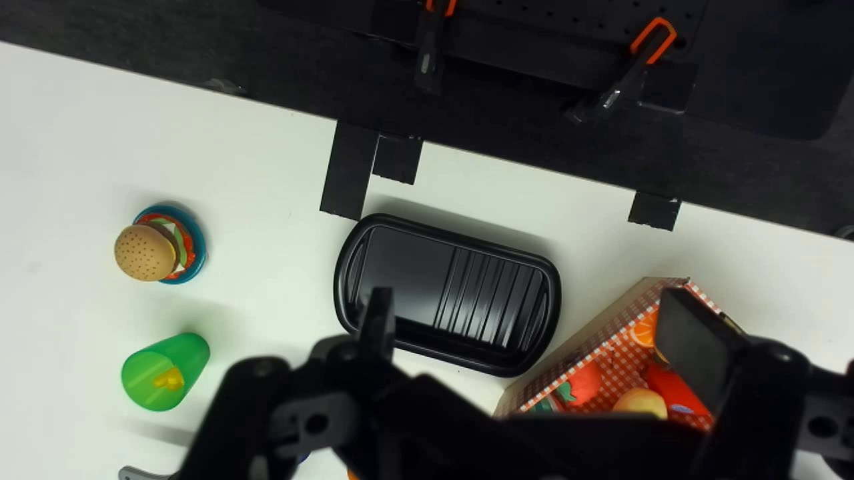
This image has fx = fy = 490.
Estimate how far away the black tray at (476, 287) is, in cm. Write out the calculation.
Real span: about 26.0 cm
Edge pixels: (336, 265), (555, 326)
Span in pixels = sqrt((555 - 336)^2 + (326 - 265)^2) = 227 px
Distance from the camera = focal length * real span / span in pixels = 490 * 26.0 / 227 = 56.1 cm
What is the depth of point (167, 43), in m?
1.289
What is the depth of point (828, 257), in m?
0.530
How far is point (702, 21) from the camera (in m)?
0.476
